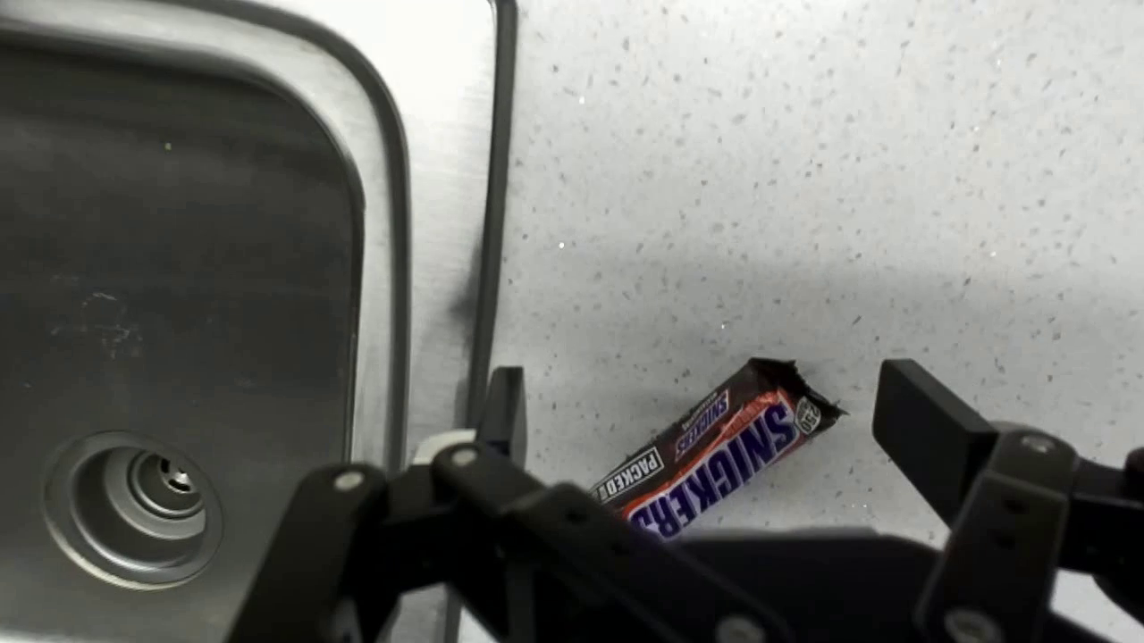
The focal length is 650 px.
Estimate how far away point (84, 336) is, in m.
0.38
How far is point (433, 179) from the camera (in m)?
0.22
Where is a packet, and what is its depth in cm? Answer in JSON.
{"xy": [715, 451], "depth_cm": 22.5}
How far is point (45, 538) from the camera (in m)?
0.43
